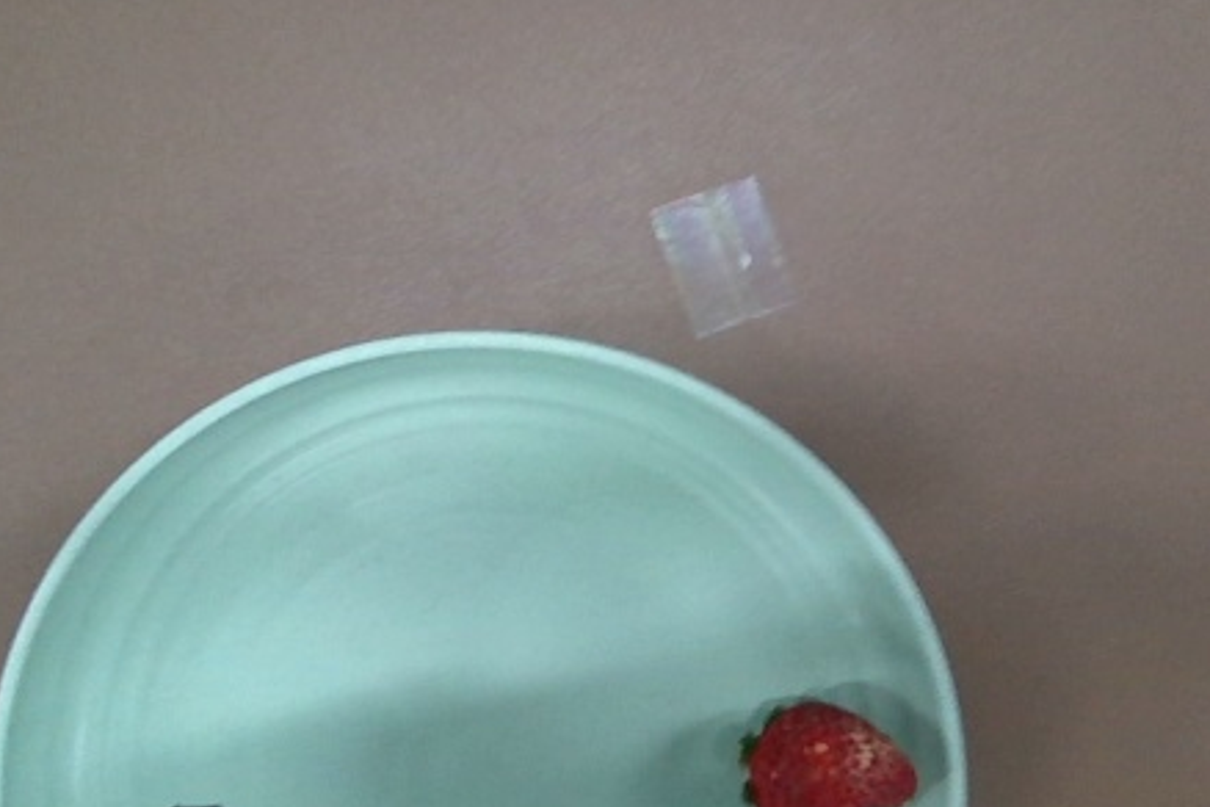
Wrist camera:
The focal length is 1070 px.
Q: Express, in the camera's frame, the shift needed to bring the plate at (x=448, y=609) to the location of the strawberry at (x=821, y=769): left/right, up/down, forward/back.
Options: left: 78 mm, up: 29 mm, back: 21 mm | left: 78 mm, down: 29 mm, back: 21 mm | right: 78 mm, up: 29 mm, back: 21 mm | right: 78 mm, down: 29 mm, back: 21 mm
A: right: 78 mm, down: 29 mm, back: 21 mm
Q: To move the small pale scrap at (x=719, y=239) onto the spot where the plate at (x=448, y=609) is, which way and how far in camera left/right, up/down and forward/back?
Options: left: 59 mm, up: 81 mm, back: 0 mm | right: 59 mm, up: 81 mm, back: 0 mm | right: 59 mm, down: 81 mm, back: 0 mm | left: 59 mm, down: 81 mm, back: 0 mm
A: left: 59 mm, down: 81 mm, back: 0 mm
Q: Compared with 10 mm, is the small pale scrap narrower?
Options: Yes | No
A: No
